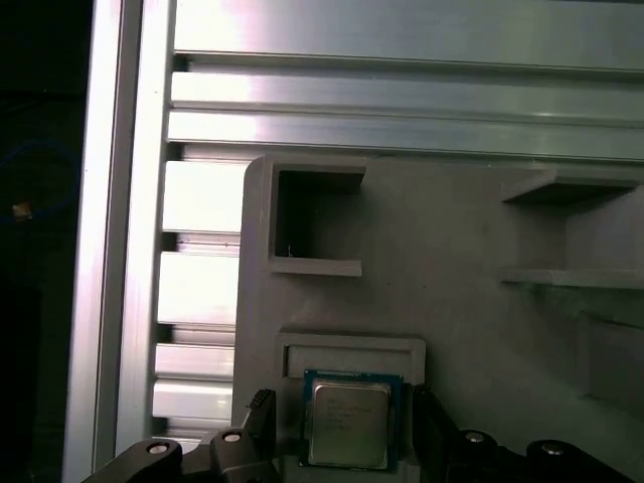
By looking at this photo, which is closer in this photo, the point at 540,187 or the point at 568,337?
the point at 540,187

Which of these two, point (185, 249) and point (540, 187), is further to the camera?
point (185, 249)

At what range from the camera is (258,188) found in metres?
0.168

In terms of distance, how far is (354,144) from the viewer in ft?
0.571

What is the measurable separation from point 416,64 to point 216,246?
119mm

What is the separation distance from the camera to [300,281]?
0.165m

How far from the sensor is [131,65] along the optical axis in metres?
0.179

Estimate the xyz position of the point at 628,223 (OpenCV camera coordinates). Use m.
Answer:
(0.102, -0.007, 0.131)

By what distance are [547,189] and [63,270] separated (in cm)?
116.2

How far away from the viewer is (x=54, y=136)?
1042 mm

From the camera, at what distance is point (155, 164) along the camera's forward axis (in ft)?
0.573

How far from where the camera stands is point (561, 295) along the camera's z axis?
0.537 feet

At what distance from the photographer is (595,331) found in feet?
0.514

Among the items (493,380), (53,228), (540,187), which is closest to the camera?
(540,187)

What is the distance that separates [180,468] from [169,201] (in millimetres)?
113

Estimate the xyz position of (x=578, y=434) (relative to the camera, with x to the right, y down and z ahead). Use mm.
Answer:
(105, 77, 162)

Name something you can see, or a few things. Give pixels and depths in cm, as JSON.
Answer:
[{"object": "grey holder block", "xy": [463, 262], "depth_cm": 16.5}]

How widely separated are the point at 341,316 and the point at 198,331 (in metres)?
0.063
